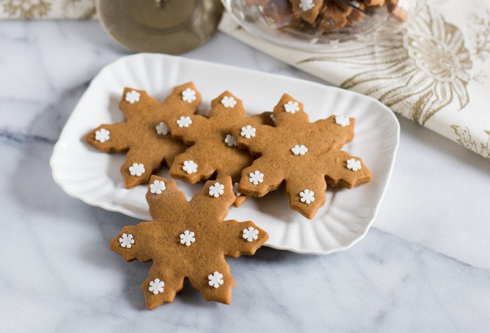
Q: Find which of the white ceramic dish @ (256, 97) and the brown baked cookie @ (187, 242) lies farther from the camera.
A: The white ceramic dish.
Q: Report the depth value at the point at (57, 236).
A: Approx. 512 mm.
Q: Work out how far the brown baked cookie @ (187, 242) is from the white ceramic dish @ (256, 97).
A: Approx. 127 mm.
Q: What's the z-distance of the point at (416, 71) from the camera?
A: Approx. 570 mm.
